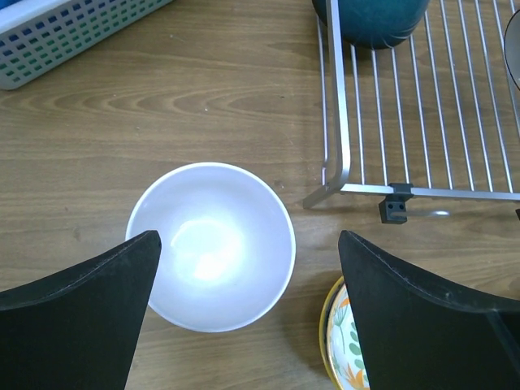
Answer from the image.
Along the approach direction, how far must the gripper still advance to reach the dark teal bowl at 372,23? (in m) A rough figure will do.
0.24
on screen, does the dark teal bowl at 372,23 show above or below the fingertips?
above
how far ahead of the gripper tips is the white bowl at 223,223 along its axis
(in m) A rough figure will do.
0.08
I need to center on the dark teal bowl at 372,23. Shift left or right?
right
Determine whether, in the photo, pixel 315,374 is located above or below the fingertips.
below
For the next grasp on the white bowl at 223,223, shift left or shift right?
left
